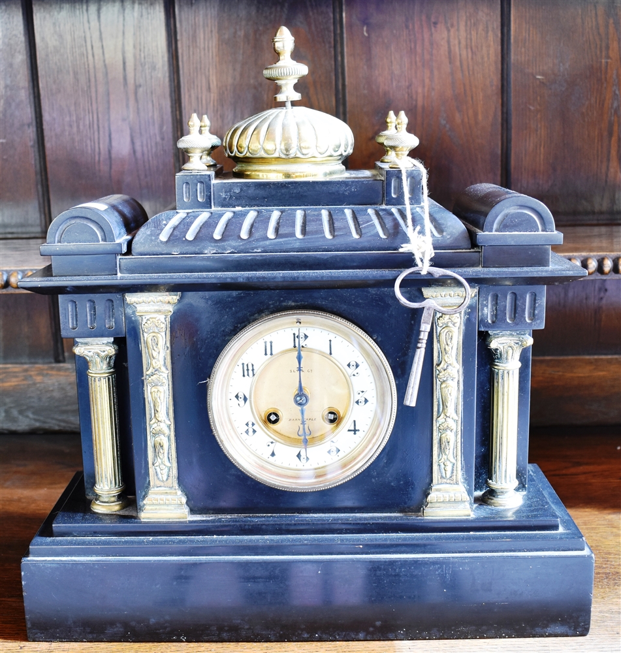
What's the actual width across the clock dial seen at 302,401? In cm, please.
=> 12.8 cm.
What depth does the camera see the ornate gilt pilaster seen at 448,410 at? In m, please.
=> 0.871 m.
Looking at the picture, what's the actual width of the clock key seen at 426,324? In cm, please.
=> 4.3 cm.
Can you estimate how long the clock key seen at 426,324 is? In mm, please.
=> 92 mm.
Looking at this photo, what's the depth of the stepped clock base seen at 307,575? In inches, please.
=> 34.3 in.
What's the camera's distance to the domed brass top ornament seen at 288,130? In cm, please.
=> 89.4 cm.
